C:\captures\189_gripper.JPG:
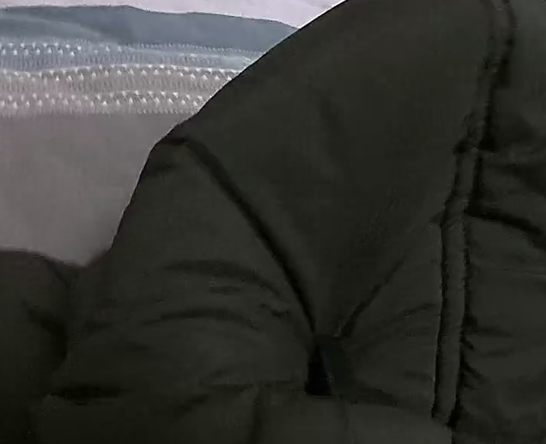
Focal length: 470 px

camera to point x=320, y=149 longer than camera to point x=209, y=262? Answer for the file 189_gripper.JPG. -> yes
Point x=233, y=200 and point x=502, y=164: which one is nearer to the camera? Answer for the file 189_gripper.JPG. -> point x=233, y=200
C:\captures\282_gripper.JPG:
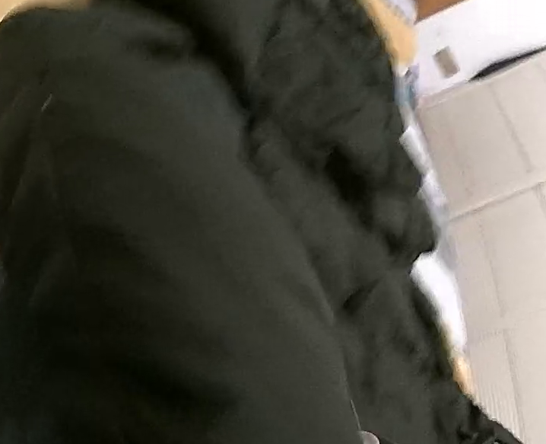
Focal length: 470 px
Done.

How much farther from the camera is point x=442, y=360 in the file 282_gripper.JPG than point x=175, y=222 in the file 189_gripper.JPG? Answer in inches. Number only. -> 14.5
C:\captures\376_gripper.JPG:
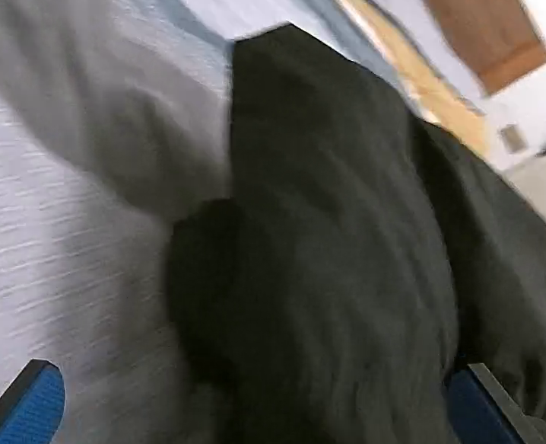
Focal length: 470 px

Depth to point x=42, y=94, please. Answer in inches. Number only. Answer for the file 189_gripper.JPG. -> 9.7
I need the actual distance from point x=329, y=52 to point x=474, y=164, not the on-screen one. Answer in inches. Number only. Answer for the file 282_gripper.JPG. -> 71.3
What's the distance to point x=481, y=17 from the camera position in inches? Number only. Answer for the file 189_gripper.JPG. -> 5.9
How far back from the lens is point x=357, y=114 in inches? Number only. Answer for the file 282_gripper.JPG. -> 14.9
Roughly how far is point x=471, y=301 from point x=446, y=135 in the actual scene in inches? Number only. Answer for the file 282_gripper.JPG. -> 35.0
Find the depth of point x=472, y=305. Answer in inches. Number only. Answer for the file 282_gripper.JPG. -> 64.8
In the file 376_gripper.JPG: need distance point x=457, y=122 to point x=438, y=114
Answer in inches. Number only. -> 2.9
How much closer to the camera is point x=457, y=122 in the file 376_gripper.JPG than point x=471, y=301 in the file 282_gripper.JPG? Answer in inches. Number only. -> 12.8
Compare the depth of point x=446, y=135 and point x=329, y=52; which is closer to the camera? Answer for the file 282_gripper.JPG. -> point x=329, y=52
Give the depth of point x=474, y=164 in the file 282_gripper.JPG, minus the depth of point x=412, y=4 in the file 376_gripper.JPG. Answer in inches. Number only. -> 28.8
